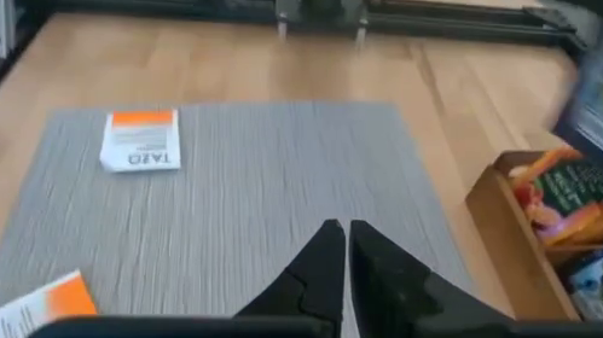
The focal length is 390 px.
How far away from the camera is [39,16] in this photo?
19.40 inches

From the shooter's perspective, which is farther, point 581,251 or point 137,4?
point 137,4

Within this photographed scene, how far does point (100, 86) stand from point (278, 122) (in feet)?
0.632

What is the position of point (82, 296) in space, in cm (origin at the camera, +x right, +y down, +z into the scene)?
(-14.6, 8.5, 26.0)

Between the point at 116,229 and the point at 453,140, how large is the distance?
337mm

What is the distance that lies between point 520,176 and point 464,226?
0.202 ft

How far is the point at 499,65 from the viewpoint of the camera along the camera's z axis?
21.33 inches

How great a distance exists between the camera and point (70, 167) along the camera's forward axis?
1.117 feet

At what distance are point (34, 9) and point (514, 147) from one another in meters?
0.590

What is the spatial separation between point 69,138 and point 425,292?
380 millimetres

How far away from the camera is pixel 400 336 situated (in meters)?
0.066

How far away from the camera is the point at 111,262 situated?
0.929ft

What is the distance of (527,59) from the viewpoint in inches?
22.17

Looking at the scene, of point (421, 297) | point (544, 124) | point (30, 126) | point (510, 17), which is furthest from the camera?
point (510, 17)

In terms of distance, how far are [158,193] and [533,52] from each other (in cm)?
55.8

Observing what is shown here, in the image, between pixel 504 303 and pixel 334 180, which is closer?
pixel 504 303

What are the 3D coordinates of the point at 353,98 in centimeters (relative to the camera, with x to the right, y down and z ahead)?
(6.0, -8.1, 45.5)

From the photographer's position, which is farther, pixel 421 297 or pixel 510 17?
pixel 510 17

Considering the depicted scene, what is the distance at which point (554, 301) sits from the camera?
261mm

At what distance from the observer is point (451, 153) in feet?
1.338

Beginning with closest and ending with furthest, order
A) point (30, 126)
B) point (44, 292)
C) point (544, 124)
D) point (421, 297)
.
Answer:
point (421, 297) → point (44, 292) → point (30, 126) → point (544, 124)

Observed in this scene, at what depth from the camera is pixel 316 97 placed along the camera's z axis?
0.447 metres

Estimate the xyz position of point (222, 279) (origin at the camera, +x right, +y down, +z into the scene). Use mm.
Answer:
(-57, 80, 284)
